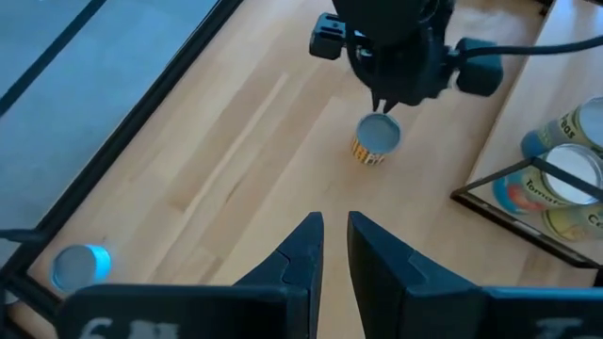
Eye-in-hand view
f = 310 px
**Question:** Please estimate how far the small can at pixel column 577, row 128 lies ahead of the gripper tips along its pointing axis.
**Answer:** 248 mm

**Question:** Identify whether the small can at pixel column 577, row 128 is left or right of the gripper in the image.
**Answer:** right

